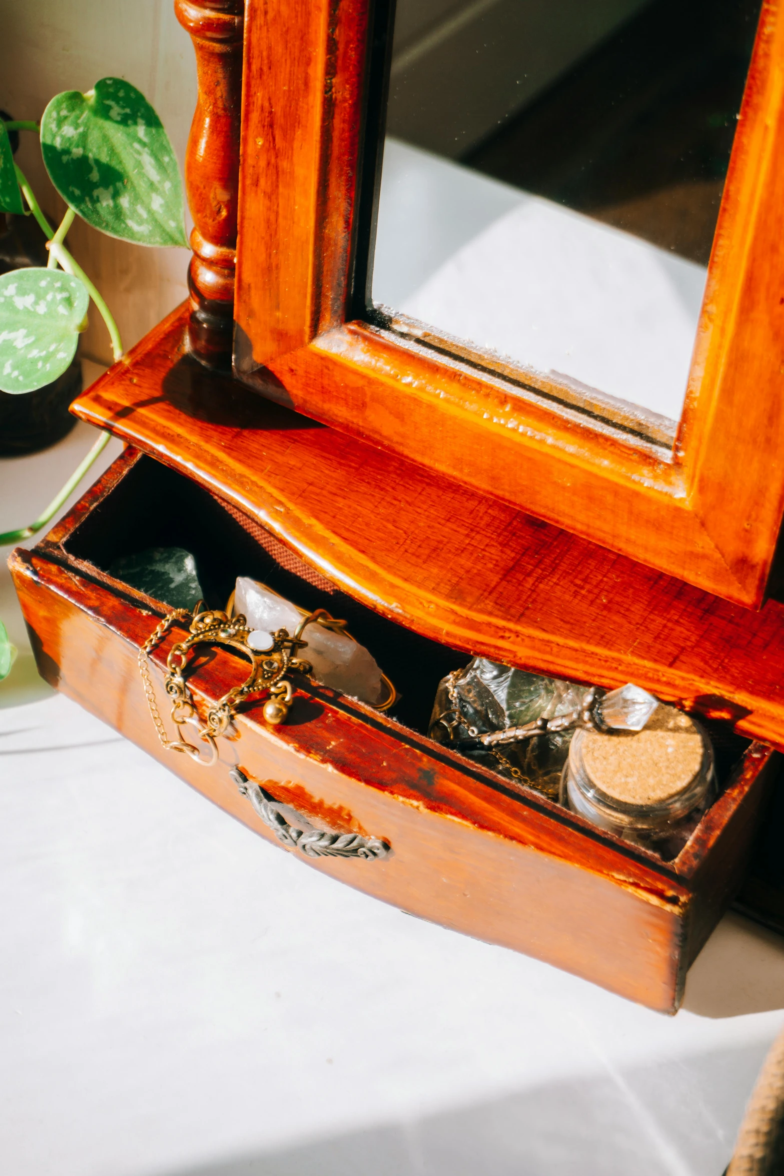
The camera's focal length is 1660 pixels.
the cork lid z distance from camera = 0.504 meters
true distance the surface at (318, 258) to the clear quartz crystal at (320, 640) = 0.127 meters
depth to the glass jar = 0.501 meters
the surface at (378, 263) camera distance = 0.508 meters
